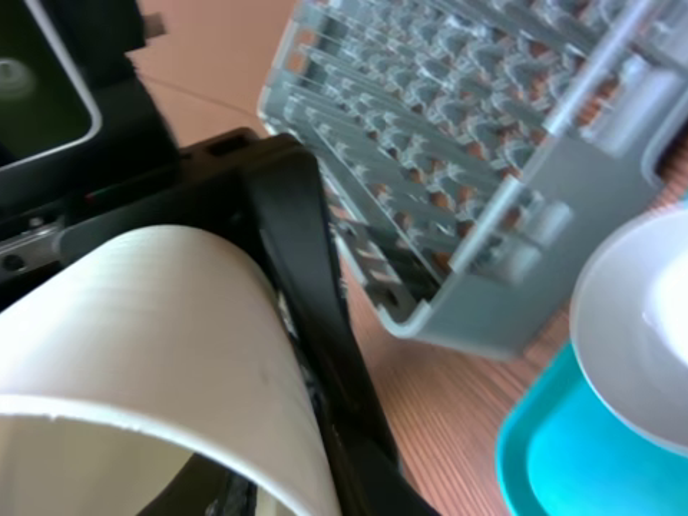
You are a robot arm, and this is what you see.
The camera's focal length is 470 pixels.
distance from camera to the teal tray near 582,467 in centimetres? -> 29.5 cm
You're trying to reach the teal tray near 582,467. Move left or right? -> Right
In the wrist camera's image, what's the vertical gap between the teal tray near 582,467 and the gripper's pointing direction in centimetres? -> 17.5 cm down
